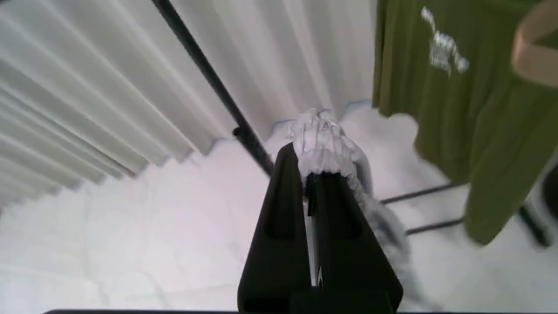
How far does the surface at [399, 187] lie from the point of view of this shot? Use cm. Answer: 121.2
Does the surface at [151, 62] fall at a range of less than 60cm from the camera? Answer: no
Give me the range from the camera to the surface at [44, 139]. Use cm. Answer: 152.7
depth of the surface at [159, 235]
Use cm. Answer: 152.4
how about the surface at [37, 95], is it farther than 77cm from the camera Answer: yes
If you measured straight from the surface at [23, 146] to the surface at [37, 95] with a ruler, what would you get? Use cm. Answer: 49.6
